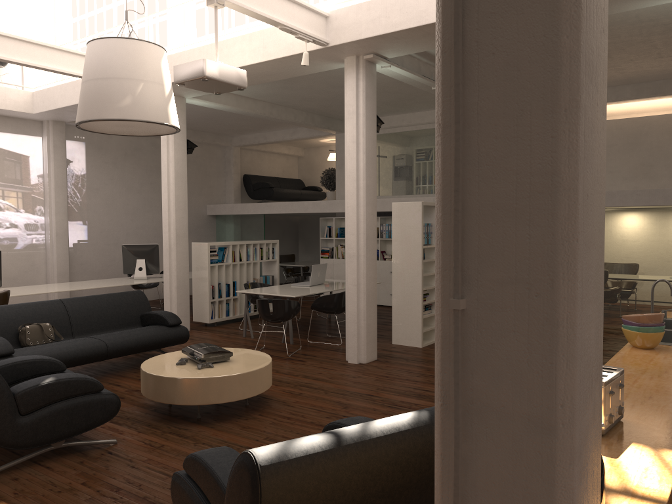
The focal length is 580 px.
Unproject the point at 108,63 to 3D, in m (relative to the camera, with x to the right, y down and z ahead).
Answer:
(-2.94, -2.43, 7.52)

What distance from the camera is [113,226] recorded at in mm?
16788

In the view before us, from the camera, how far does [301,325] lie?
13199 millimetres

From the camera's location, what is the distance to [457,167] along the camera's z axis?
1.65 metres

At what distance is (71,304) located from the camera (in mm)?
9369

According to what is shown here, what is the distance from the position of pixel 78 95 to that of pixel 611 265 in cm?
1225

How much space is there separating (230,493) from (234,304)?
10710mm

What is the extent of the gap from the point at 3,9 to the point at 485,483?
16.5m

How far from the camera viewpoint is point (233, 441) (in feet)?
20.2

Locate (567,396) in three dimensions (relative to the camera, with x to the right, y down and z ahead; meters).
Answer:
(0.62, 0.39, 1.55)

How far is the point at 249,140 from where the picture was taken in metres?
19.6

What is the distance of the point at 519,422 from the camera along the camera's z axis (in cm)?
160

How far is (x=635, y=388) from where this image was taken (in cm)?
396

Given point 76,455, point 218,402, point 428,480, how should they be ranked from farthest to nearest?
point 218,402 → point 76,455 → point 428,480

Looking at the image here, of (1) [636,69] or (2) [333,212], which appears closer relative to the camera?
(1) [636,69]

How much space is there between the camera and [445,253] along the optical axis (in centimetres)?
171

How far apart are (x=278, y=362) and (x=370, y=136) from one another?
13.2ft

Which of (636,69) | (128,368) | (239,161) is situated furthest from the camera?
(239,161)

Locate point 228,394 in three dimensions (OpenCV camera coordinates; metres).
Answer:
(-1.24, 1.64, 6.70)

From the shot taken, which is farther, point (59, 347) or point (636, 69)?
point (636, 69)

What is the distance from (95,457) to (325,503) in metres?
3.57

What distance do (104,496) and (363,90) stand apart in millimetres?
6876

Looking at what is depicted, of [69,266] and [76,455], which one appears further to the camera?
[69,266]
